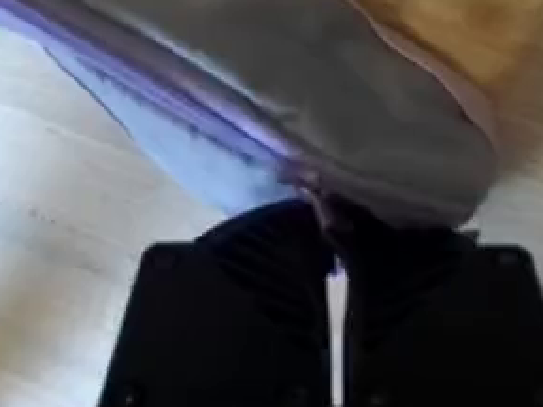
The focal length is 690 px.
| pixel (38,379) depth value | 36.3 cm |
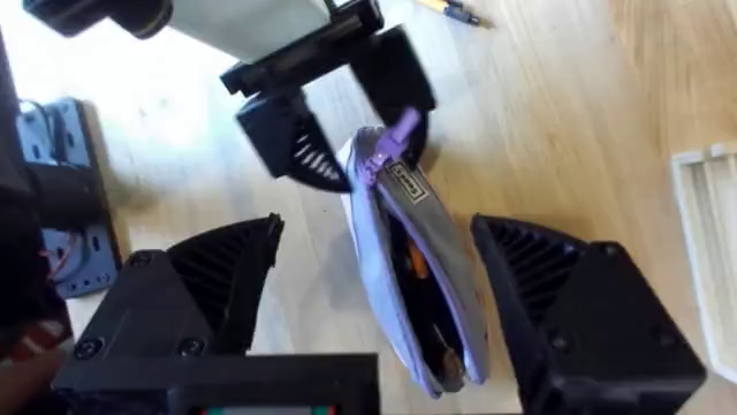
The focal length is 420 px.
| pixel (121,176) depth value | 43.4 cm |
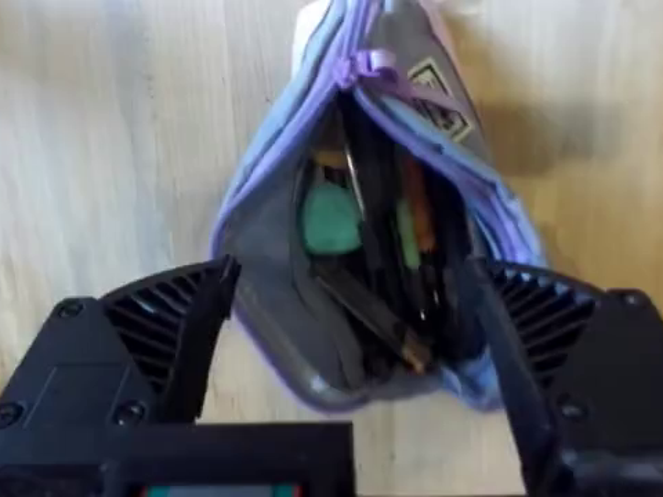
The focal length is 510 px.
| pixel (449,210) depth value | 25.8 cm |
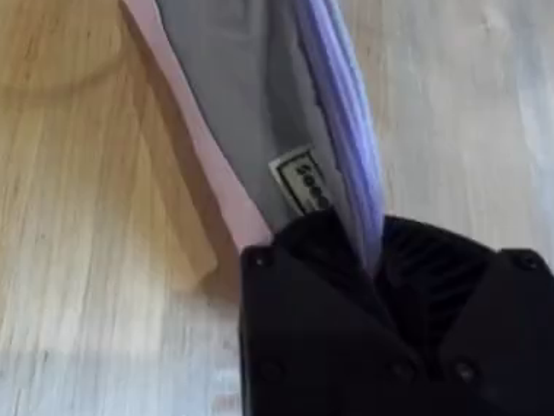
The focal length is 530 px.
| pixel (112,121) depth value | 25.6 cm |
